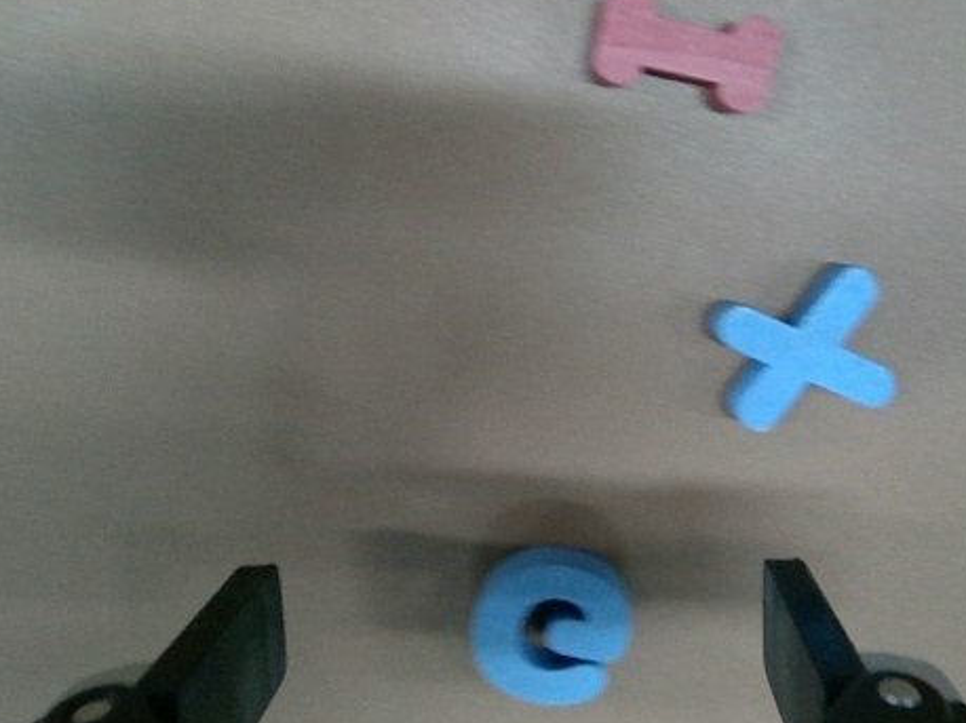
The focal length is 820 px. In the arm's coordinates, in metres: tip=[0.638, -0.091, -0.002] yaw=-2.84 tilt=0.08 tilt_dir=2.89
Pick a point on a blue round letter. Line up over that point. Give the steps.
Blue round letter: at (549, 624)
Going straight down, the gripper lands at: (524, 574)
Gap right in the picture ≈ 0.004 m
Gap up in the picture ≈ -0.010 m
Picture right, in the arm's axes = (cos(yaw), sin(yaw)) = (cos(-2.84), sin(-2.84)) = (-0.955, -0.297)
Picture up, in the arm's axes = (-sin(yaw), cos(yaw)) = (0.297, -0.955)
Move = gap right · picture right + gap up · picture up = 0.004 · (-0.955, -0.297) + (-0.010) · (0.297, -0.955) = (-0.007, 0.008) m
New position = tip + move = (0.638, -0.091) + (-0.007, 0.008) = (0.631, -0.083) m
Length of the move = √((-0.007)² + 0.008²) = 0.011 m
Lined up before moving (within 0.02 m)? 0.011 < 0.02, so yes
